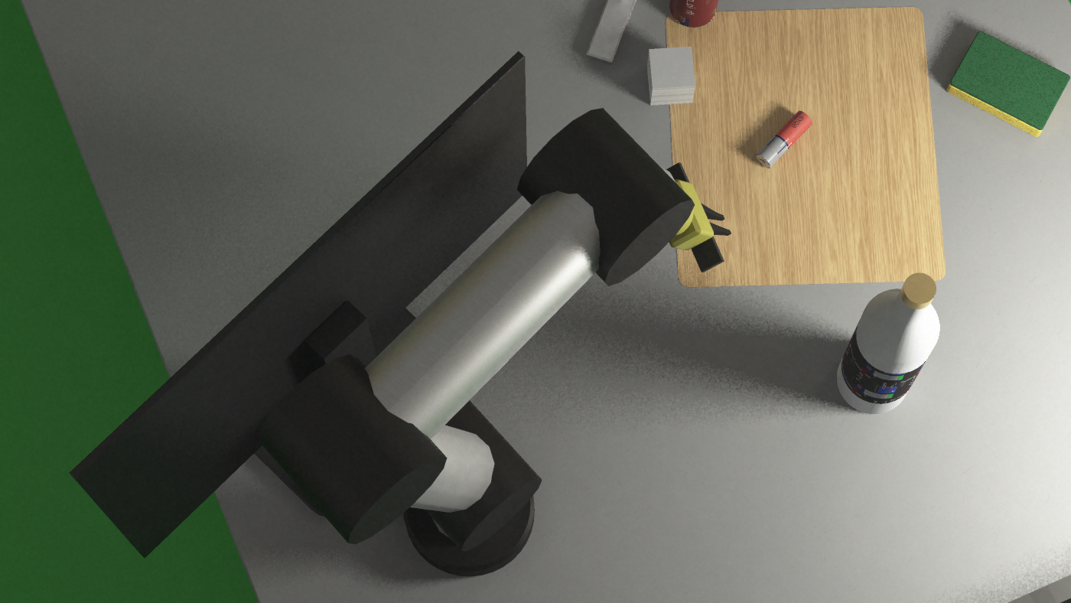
depth of the battery at <783, 139>
[metres] Format: JSON
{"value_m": 2.34}
the spot at pixel <1036, 115> vs the monitor at <314, 317>, which is further away
Format: JSON
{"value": "spot at pixel <1036, 115>"}
What distance separates the bottle at <890, 346> from the camera? [metres] Format: JSON
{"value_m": 2.08}
What's the distance to the spot at pixel <698, 82> from the camera position? [metres] Format: JSON
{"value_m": 2.39}
